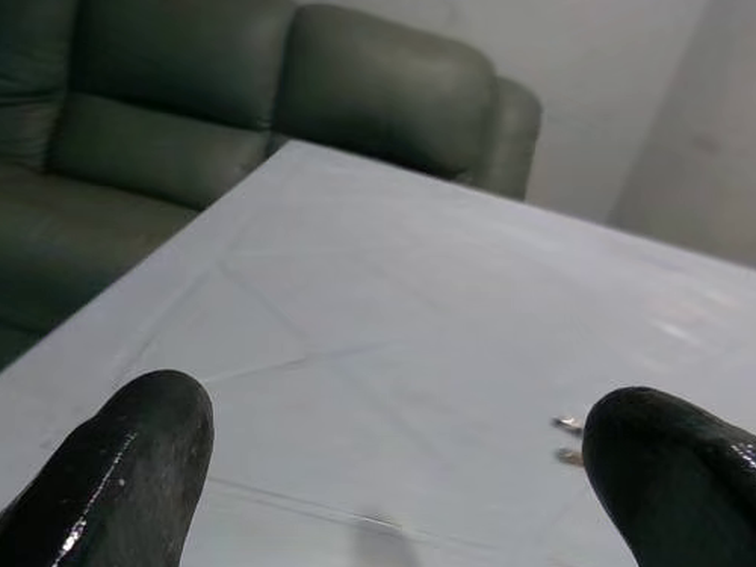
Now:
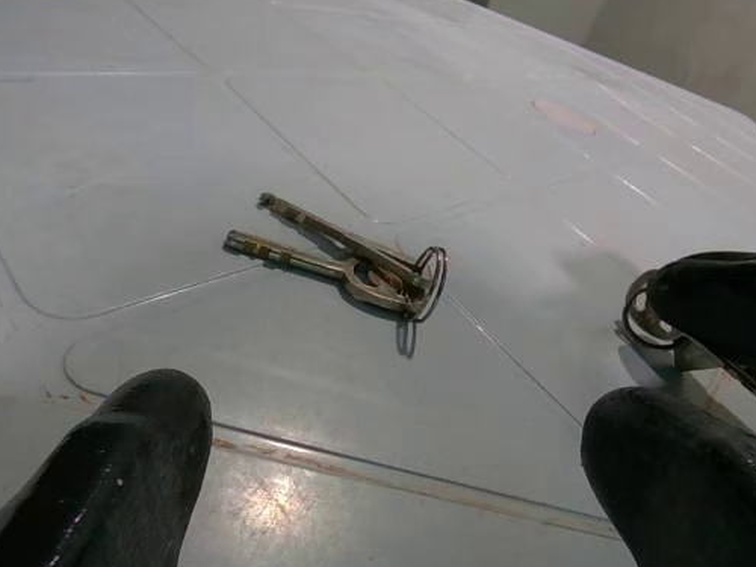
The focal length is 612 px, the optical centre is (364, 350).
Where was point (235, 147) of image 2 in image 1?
[510, 381]
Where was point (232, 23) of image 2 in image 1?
[433, 273]
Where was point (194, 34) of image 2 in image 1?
[423, 289]
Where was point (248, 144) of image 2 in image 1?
[515, 378]
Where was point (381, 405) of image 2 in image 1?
out of view
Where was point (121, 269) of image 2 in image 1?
[523, 483]
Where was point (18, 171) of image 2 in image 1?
[427, 420]
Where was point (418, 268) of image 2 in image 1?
hidden
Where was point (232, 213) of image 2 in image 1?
[546, 435]
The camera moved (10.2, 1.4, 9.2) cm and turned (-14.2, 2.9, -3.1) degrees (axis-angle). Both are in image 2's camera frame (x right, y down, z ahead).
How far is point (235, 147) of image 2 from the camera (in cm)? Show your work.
In image 1: (510, 381)
Lens distortion: small
With the camera's turn undone = (510, 381) rotated by (14.2, -2.9, 3.1) degrees = (482, 235)
Parallax in x = 482 - 235 = 247 px
Pixels from centre = 482 - 364 = 118 px
Depth = (focal length * move right - pixels from centre * move ahead) / parallax = (612 * 10.2 - 118 * 9.2) / 247 = (6242.4 - 1085.6) / 247 = 5156.8 / 247 = 20.9 cm
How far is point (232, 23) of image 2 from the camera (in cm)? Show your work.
In image 1: (433, 273)
Lens distortion: small
With the camera's turn undone = (433, 273) rotated by (14.2, -2.9, 3.1) degrees = (414, 115)
Parallax in x = 414 - 232 = 182 px
Pixels from centre = 414 - 364 = 50 px
Depth = (focal length * move right - pixels from centre * move ahead) / parallax = (612 * 10.2 - 50 * 9.2) / 182 = (6242.4 - 460) / 182 = 5782.4 / 182 = 31.8 cm
